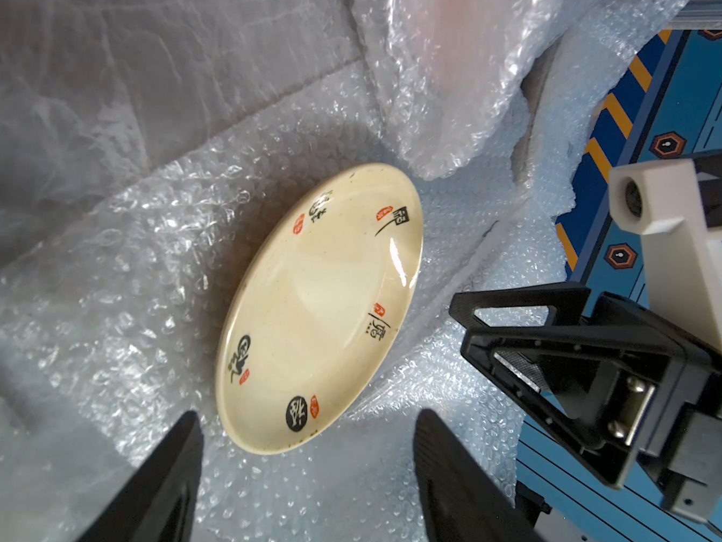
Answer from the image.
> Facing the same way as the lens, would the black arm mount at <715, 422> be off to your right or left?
right
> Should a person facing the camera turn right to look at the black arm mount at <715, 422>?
no
